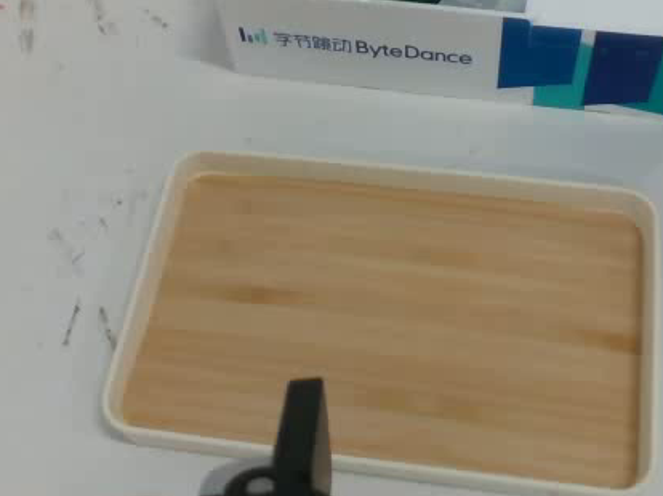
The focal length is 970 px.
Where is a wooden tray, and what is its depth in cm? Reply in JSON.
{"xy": [388, 328], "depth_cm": 56.2}
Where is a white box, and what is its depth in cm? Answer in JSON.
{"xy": [460, 47], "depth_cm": 60.4}
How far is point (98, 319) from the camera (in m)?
0.577
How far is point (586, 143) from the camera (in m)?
0.625
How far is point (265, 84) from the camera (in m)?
0.659
